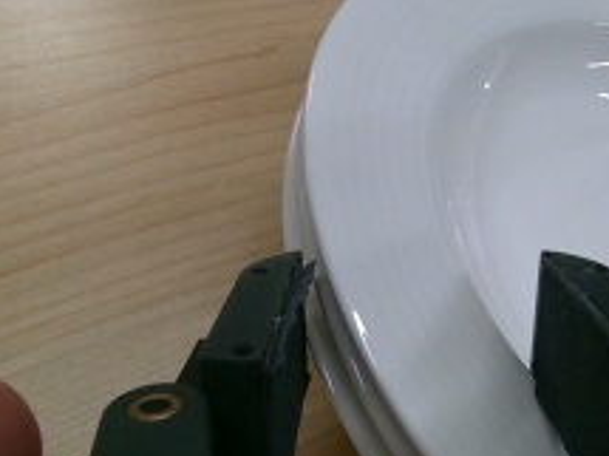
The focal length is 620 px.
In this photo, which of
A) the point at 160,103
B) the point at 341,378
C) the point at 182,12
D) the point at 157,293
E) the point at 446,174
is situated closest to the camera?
the point at 341,378

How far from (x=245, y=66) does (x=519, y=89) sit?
8.7 centimetres

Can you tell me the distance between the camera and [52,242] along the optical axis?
15.1 centimetres

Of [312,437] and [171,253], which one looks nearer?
[312,437]

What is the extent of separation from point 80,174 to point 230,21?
0.083m

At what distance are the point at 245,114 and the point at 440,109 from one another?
0.252 ft

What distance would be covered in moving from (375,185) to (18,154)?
105mm

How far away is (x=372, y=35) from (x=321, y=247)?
0.192 feet

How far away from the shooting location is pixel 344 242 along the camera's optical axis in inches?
3.68

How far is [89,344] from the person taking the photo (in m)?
0.138

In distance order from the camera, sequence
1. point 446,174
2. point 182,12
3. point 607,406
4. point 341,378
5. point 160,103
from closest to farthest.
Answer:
point 607,406 → point 341,378 → point 446,174 → point 160,103 → point 182,12

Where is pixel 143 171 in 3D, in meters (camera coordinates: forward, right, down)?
(0.170, -0.042, -0.015)

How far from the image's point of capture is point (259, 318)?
78mm

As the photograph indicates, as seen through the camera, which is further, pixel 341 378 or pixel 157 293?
pixel 157 293

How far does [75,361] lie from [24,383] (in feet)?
0.034

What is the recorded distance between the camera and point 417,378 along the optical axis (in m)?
0.084

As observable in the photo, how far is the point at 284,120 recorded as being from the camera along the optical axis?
19.3cm

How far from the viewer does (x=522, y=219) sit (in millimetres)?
156

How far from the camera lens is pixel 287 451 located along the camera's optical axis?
0.078 m

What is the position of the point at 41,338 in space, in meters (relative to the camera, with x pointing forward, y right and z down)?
(0.137, -0.056, 0.024)

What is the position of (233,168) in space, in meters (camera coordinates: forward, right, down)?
(0.176, -0.019, -0.016)

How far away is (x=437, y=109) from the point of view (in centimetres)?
12.7

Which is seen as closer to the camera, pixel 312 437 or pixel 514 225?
pixel 312 437
